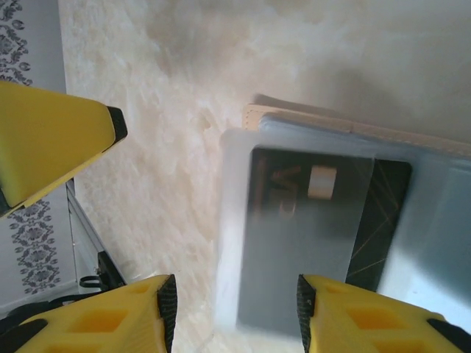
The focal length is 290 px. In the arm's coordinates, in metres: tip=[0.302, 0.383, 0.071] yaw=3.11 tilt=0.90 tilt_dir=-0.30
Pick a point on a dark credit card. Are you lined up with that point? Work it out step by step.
Dark credit card: at (324, 228)
Spot straight below the gripper: (323, 245)
Gap right in the image ≈ 0.000 m
Gap up in the image ≈ 0.008 m
Image right, in the arm's axes = (cos(yaw), sin(yaw)) = (cos(3.11), sin(3.11)) = (-1.000, 0.032)
Image up, in the arm's axes = (-sin(yaw), cos(yaw)) = (-0.032, -1.000)
Move = gap right * image right + gap up * image up = 0.000 * (-1.000, 0.032) + 0.008 * (-0.032, -1.000) = (0.000, -0.008) m
Target = tip + move = (0.302, 0.383) + (0.000, -0.008) = (0.302, 0.375) m
Length of the move = sqrt(0.000^2 + (-0.008)^2) = 0.008 m
Lined up (within 0.02 m)? 0.008 < 0.02, so yes
